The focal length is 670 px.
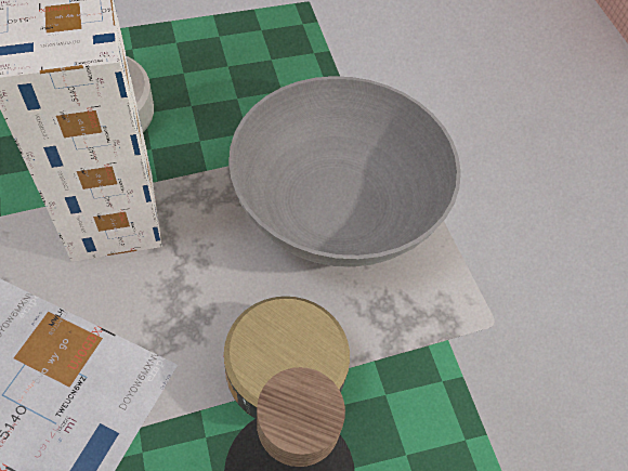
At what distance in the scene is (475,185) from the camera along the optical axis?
1726mm

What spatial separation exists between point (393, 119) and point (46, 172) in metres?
0.28

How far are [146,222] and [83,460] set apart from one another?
0.17 meters

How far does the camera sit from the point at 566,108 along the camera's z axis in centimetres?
189.3

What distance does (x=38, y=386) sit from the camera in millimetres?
456

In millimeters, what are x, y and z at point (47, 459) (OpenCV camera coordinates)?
(-175, 147, 431)

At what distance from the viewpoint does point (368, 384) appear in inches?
18.75

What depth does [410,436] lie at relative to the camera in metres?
0.46

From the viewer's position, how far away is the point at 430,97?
1881 millimetres

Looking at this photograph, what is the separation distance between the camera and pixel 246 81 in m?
0.63

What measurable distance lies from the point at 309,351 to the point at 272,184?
0.16 m

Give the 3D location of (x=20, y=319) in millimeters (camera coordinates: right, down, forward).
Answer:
(-216, 62, 481)

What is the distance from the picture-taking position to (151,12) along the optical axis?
78.57 inches

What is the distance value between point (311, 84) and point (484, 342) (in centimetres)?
107.6

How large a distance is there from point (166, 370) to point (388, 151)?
25.7cm

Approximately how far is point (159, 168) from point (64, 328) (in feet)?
0.52

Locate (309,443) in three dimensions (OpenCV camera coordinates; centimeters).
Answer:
(-0.2, 6.9, 22.2)

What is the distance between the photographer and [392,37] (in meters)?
2.00
